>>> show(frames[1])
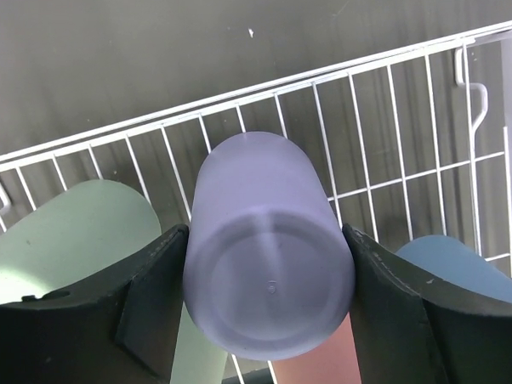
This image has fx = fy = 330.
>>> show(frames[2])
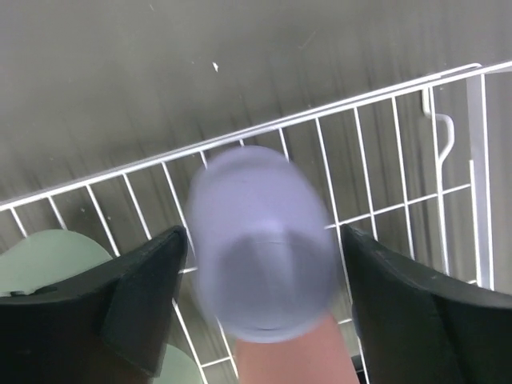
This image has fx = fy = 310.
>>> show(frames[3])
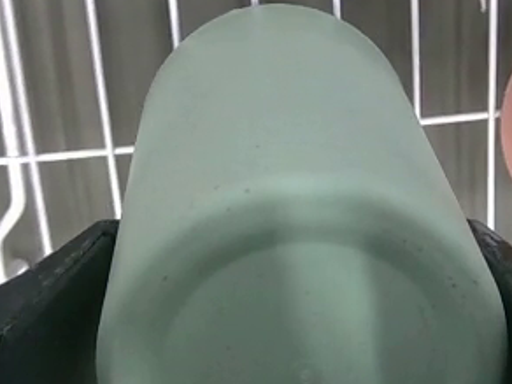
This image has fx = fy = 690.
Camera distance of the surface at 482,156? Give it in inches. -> 11.1 inches
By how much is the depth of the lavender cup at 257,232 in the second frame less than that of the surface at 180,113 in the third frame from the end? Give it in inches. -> 6.2 inches
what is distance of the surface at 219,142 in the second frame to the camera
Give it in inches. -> 7.8 inches
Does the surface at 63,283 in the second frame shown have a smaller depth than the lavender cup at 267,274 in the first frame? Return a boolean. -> True
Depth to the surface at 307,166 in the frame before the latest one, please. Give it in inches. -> 10.3 inches
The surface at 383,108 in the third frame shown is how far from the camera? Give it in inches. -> 5.3 inches
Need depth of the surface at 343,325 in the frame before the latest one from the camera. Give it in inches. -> 12.1 inches
